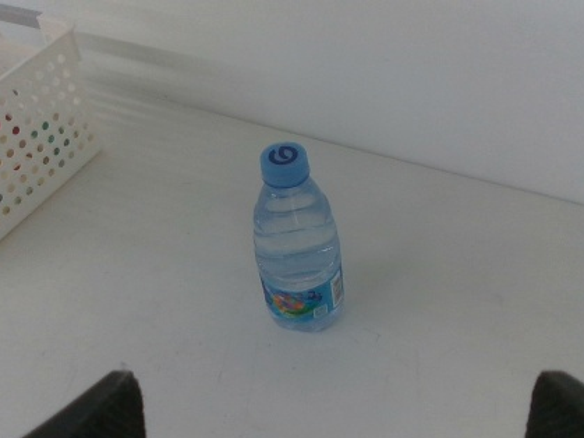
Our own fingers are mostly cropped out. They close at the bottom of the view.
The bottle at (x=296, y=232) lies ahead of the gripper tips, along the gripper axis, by 12.0 inches.
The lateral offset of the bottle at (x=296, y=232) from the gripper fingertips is 0.4 inches to the left.
